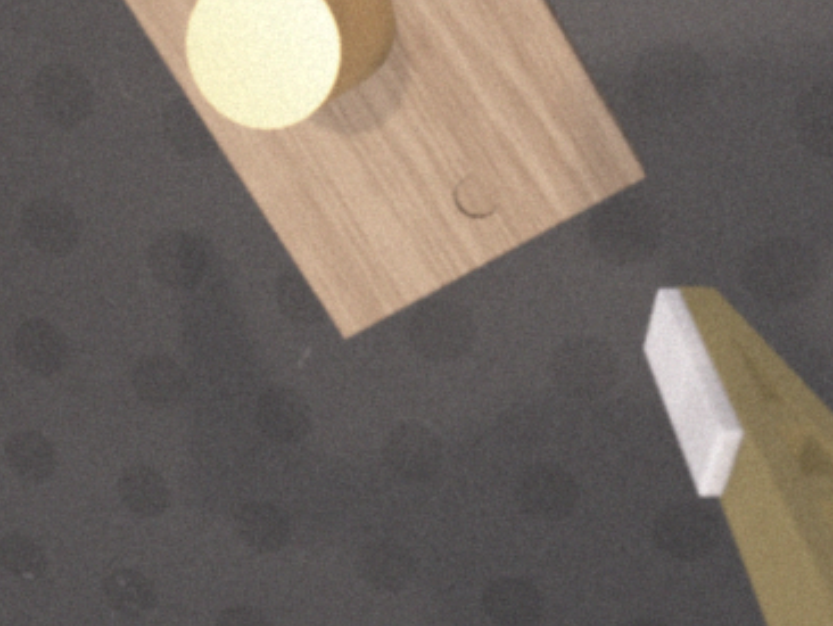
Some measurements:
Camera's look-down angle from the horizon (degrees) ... 68°
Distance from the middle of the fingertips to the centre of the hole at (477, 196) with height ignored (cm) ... 1.9 centimetres
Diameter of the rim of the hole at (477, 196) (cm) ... 0.9 centimetres
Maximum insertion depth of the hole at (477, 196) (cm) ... 0.3 centimetres
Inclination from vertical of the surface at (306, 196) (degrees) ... 90°
